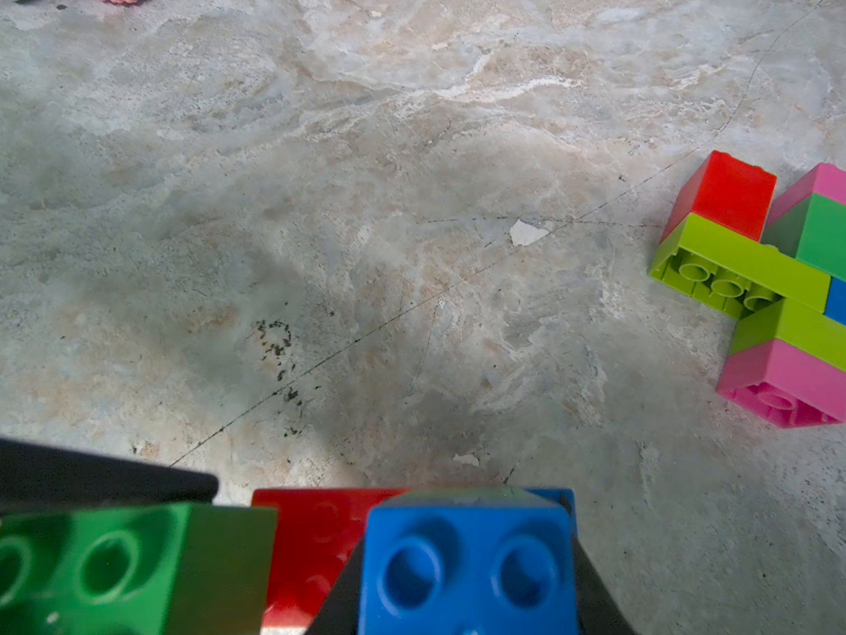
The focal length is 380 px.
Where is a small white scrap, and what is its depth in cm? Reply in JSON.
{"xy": [525, 233], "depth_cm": 21.2}
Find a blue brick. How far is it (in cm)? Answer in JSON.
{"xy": [466, 559], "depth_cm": 5.7}
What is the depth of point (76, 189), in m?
0.21
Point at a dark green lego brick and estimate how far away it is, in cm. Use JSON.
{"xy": [822, 233], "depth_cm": 18.3}
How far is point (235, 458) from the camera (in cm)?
16.7
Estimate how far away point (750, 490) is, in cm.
17.1
